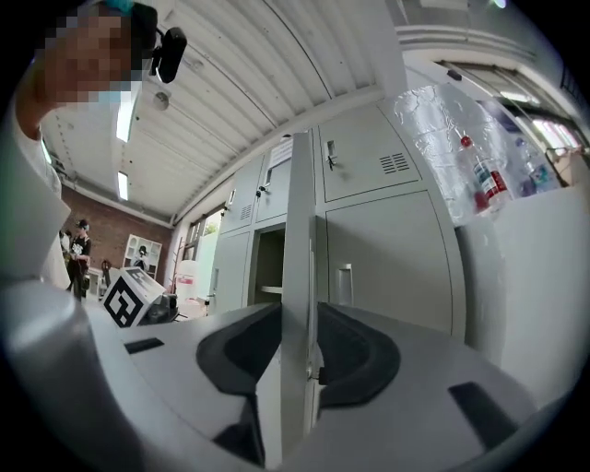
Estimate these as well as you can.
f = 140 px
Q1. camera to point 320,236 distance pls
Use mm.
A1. 364

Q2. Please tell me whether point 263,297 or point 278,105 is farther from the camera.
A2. point 278,105

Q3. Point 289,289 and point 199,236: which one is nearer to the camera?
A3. point 289,289

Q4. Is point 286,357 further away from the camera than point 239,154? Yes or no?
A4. No.

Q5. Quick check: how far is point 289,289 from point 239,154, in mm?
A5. 2305

